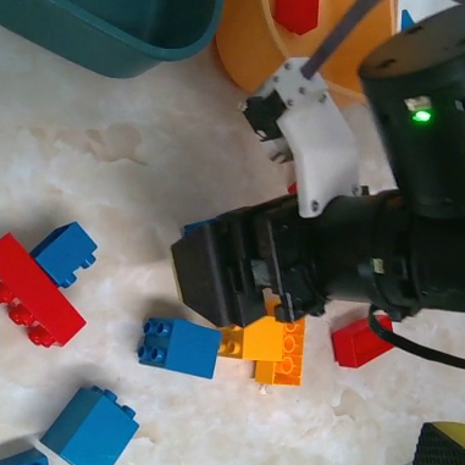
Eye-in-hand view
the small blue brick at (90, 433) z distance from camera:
26.0 centimetres
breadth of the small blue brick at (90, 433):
4.2 centimetres
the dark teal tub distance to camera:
32.0 centimetres
